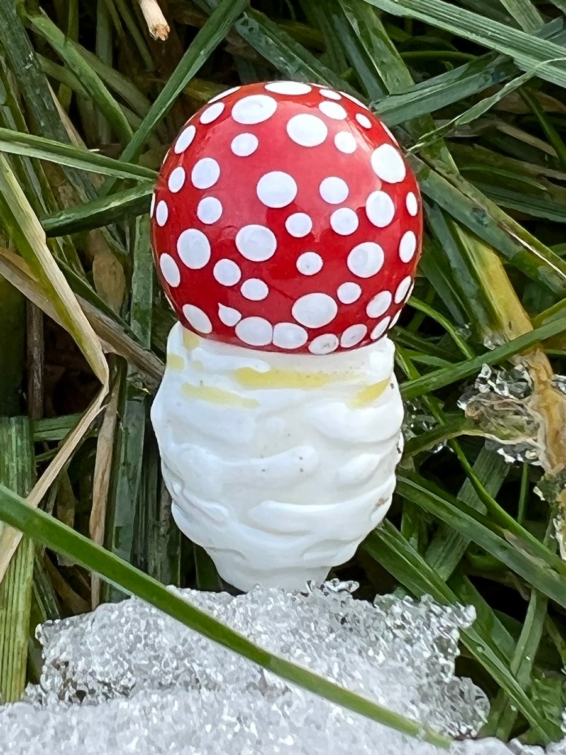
Input: How far apart are the red mushroom cap seen at [287, 219] and the ceramic mushroom figurine seen at [283, 327] in real space, point to point, in m?
Output: 0.013m.
Input: What's the z-distance of the red mushroom cap from the camera, in m?
Output: 0.135m.
Input: Which is farther from the spot the photo was taken from, the green grass blade seen at [441, 592] or the spot at [206, 285]?
Output: The green grass blade seen at [441, 592].
Input: Is distance camera to the ceramic mushroom figurine smaller than 0.31m? Yes or no?
Output: Yes.
Input: For this image, determine the depth of the spot at [198, 201]. In m, please.
Output: 0.138m.
Input: Does the spot at [54, 406] or the spot at [353, 272] sit farther from the camera?
Output: The spot at [54, 406].
Input: Any idea how far the spot at [54, 406] is from the green grass blade seen at [441, 592], in m?
Output: 0.072m.
